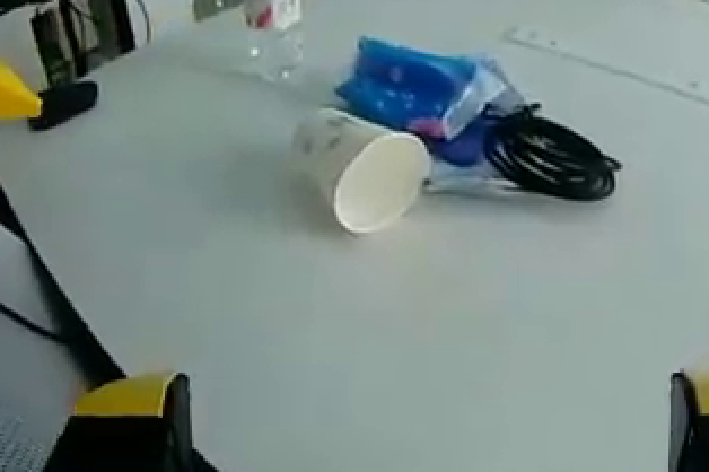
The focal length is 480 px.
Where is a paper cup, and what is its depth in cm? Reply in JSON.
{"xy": [366, 170], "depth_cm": 30.2}
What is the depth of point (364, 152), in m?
0.295
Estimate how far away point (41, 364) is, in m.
0.217
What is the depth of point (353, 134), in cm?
30.7
